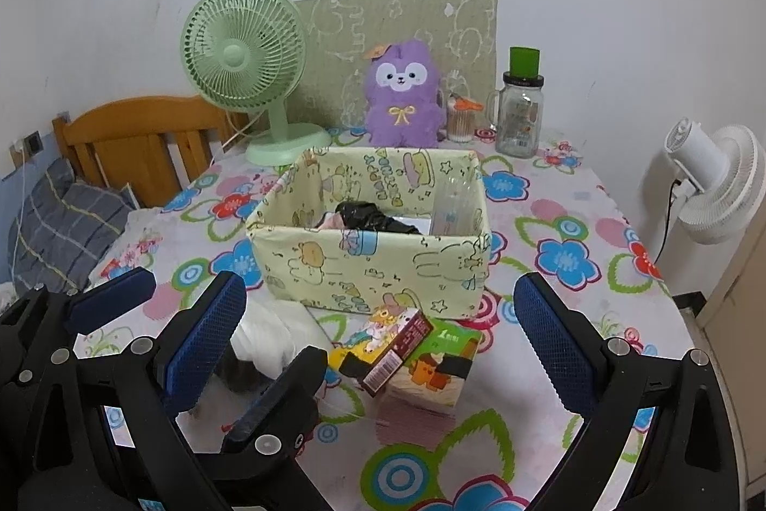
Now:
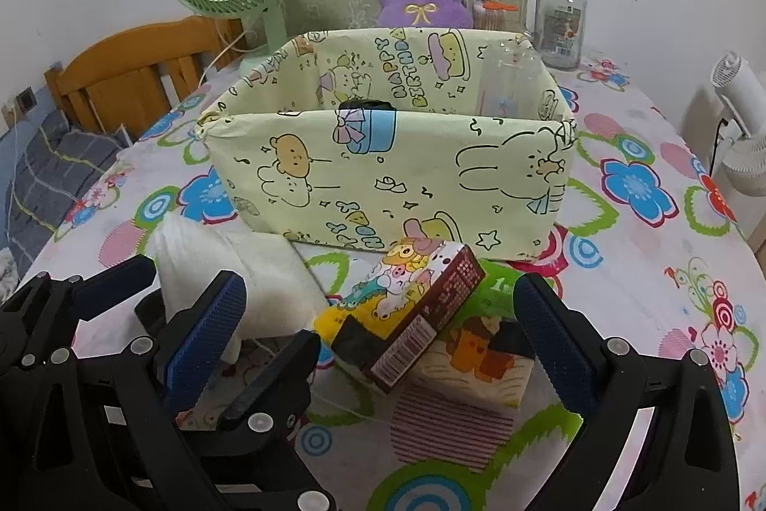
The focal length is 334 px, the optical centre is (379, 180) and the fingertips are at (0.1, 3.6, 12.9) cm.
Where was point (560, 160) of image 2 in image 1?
[479, 258]
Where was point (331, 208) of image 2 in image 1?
[335, 286]
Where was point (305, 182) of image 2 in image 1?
[319, 270]
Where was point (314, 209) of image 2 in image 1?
[325, 286]
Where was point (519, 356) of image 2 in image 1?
[455, 376]
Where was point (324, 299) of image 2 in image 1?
[330, 344]
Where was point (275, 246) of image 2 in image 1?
[296, 309]
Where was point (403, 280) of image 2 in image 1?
[382, 330]
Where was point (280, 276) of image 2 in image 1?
[303, 329]
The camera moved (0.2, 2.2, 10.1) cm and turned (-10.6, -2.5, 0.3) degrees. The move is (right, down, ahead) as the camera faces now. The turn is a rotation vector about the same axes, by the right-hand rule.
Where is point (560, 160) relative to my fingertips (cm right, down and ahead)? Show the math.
Same point in image 1: (479, 258)
Lens distortion: too large to triangulate
Estimated depth ≈ 13.2 cm
Right of the camera ≈ 8.0 cm
Down from the camera ≈ -0.9 cm
From the fingertips = (right, down, depth) - fingertips = (8.0, -0.9, 13.2) - (0.1, 3.6, 12.9) = (7.9, -4.5, 0.3) cm
If I closed now, would that point be between the fingertips? no
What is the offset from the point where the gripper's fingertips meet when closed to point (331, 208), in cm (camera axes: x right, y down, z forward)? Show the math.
Same point in image 1: (335, 286)
Lens distortion: too large to triangulate
Estimated depth ≈ 17.8 cm
Right of the camera = (x - centre x) × depth / focal length = (331 - 379) × 17.8 / 334 = -2.6 cm
Down from the camera = (y - centre y) × depth / focal length = (208 - 180) × 17.8 / 334 = 1.5 cm
From the fingertips = (right, down, depth) - fingertips = (-2.6, 1.5, 17.8) - (0.1, 3.6, 12.9) = (-2.7, -2.1, 4.9) cm
If I closed now, would that point be between the fingertips? no
